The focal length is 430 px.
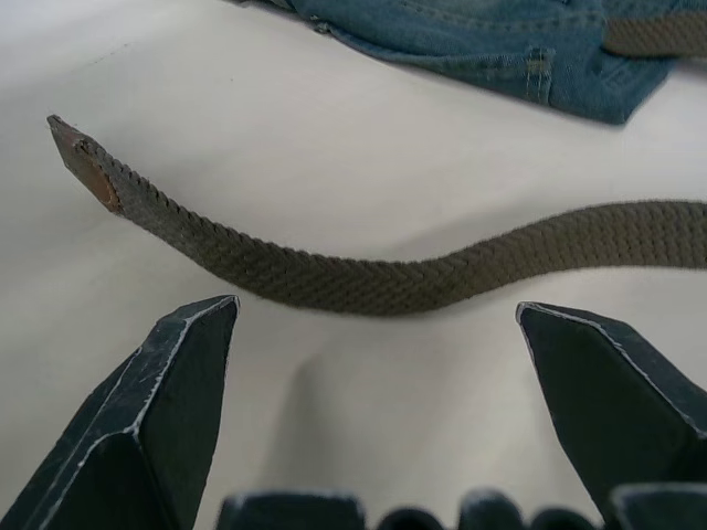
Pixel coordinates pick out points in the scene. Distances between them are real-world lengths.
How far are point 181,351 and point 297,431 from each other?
55 mm

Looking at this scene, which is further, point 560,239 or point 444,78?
point 444,78

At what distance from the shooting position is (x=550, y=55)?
8.43 inches

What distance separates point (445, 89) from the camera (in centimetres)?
21.6

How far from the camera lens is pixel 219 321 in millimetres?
88

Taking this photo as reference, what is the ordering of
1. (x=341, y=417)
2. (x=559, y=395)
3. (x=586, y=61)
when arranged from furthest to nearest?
1. (x=586, y=61)
2. (x=341, y=417)
3. (x=559, y=395)

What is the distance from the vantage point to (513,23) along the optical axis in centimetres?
23.5

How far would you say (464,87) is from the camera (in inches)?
8.54

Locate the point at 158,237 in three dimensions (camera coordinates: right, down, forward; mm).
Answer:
(-68, -9, 150)

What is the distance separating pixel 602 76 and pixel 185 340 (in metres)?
0.227

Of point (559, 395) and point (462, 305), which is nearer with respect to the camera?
point (559, 395)

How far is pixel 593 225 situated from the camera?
140mm

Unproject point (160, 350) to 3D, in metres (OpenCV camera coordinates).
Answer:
(-0.031, 0.014, 0.068)

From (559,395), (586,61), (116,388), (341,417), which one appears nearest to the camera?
(116,388)

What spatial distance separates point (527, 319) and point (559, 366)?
0.59 inches

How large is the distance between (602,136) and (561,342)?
14.9 cm

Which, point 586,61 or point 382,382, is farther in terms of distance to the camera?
point 586,61

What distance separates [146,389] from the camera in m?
0.061

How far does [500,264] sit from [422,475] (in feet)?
0.219

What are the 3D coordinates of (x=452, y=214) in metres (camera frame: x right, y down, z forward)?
(0.037, -0.019, 0.163)

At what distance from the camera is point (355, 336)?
0.424 feet

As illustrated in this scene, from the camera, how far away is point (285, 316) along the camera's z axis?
5.18 inches

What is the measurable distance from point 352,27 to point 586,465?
24.5cm
